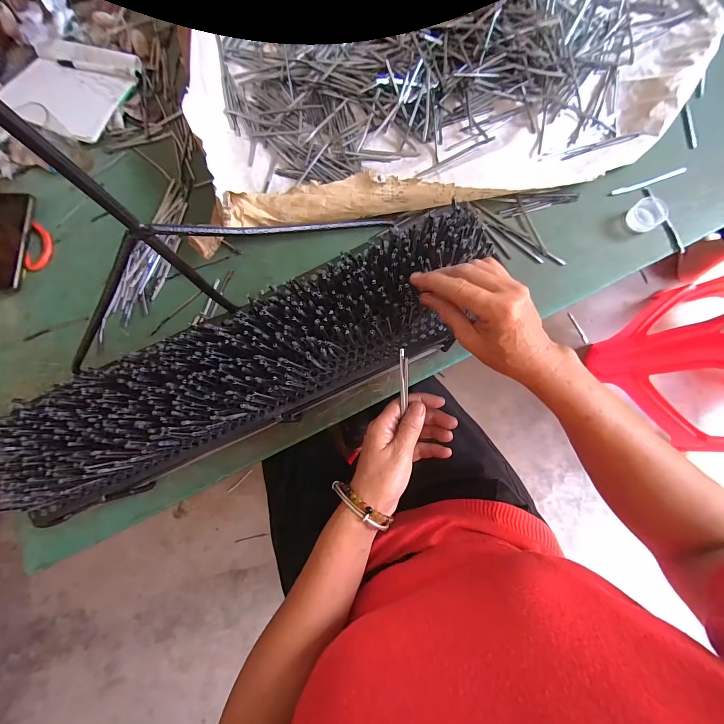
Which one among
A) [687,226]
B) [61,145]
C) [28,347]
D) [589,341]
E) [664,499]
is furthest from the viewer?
[589,341]

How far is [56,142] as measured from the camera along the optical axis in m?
0.535

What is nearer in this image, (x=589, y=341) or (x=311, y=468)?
(x=311, y=468)

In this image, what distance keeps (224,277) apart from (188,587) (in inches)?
41.29

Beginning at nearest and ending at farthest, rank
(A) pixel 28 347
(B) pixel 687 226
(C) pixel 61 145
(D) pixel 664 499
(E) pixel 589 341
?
(D) pixel 664 499
(B) pixel 687 226
(A) pixel 28 347
(C) pixel 61 145
(E) pixel 589 341

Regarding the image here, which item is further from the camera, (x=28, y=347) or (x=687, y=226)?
(x=28, y=347)

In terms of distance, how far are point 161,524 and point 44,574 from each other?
380mm

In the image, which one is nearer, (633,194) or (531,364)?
(531,364)

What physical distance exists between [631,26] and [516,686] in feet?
2.657

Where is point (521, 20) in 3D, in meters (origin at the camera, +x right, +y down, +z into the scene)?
(0.227, -0.487, 0.461)

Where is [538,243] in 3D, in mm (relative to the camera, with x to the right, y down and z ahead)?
(244, -164, 448)

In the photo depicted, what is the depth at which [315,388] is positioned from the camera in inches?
14.41

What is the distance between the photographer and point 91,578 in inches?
40.95

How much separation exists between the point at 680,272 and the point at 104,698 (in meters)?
2.254

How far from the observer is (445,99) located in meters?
0.499

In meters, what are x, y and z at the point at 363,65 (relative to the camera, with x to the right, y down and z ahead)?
(0.003, -0.460, 0.502)

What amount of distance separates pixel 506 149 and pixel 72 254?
0.705m

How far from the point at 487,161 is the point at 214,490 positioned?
110.5 cm

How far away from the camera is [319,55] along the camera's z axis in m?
0.522

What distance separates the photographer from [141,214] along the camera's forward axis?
1.765 feet

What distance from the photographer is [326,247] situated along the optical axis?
48.7 centimetres

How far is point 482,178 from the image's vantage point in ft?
1.532

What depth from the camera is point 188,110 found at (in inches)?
17.87
